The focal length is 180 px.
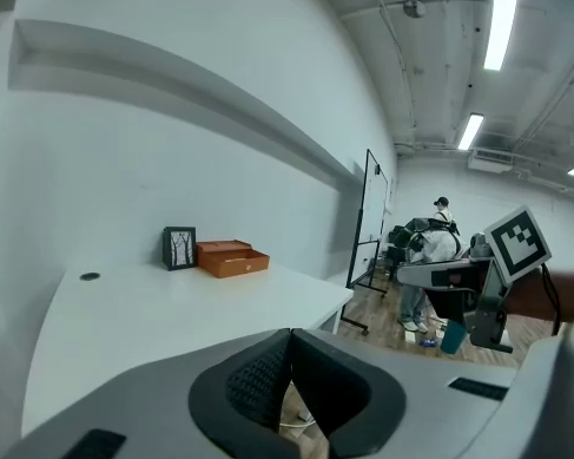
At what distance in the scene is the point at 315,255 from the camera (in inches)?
70.25

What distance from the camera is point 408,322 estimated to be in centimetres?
179.2

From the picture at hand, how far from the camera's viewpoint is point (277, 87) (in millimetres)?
854

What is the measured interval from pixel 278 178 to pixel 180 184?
0.666 meters

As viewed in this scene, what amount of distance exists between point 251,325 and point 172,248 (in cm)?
45.7

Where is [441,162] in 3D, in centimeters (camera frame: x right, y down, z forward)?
(441.7, -203.4, 404.4)

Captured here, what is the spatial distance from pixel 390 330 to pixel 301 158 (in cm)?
208.7

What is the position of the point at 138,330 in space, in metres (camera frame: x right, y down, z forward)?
(-0.312, 0.204, 0.273)

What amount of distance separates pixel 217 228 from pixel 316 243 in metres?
1.101

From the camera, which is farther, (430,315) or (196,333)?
(430,315)

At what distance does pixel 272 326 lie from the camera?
391mm

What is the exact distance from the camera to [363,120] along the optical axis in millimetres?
2043

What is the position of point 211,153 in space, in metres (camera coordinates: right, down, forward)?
(-0.370, -0.376, 0.817)

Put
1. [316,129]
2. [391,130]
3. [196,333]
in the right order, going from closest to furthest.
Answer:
1. [196,333]
2. [316,129]
3. [391,130]

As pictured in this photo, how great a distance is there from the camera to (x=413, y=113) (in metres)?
2.969

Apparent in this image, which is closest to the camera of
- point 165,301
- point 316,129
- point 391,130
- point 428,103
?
point 165,301

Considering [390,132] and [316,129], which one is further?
[390,132]

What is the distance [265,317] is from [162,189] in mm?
661

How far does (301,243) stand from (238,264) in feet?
3.052

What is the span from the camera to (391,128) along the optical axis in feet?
12.238

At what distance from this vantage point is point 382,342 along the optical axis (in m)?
1.480

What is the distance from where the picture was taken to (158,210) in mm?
656
